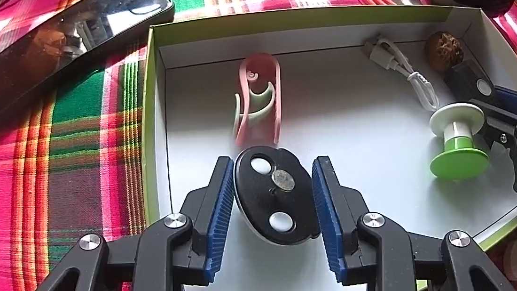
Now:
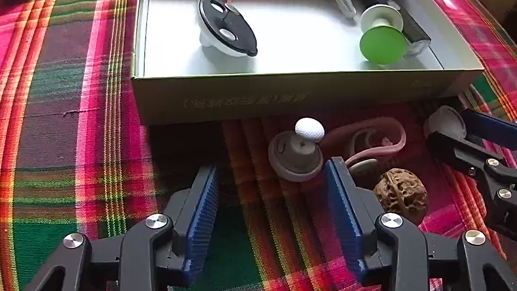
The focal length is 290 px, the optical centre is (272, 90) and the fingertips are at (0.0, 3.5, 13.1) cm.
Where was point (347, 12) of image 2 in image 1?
[428, 105]
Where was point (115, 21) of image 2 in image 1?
[128, 168]
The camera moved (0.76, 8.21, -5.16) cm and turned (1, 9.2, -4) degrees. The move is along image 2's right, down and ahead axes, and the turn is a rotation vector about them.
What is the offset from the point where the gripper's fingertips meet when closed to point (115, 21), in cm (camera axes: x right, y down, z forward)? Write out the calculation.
Match in image 1: (128, 168)
Lens distortion: too large to triangulate
Depth ~ 16.9 cm
Right of the camera ~ -10.4 cm
Down from the camera ~ -4.6 cm
From the fingertips = (right, down, depth) - fingertips = (-10.4, -4.6, 16.9) - (0.0, 3.5, 13.1) = (-10.4, -8.1, 3.8) cm
Would the fingertips close on that exact spot? no
